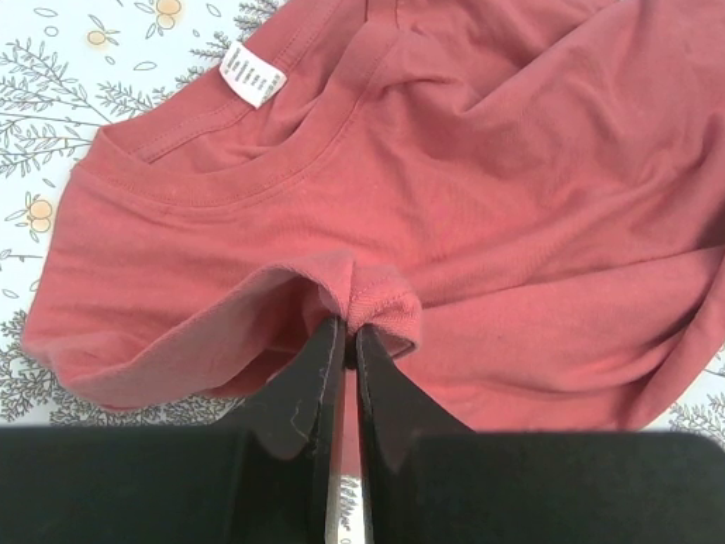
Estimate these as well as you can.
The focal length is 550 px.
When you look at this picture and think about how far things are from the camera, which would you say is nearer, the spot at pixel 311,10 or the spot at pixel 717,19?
the spot at pixel 311,10
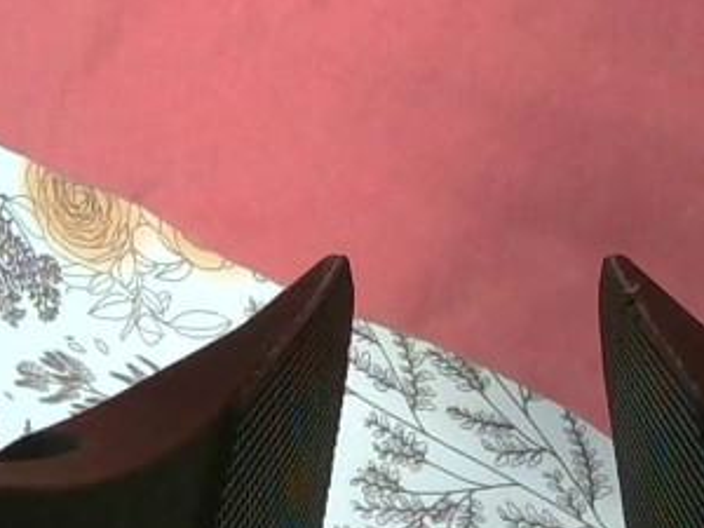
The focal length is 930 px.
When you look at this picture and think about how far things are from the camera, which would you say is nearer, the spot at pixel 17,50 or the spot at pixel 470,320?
the spot at pixel 470,320
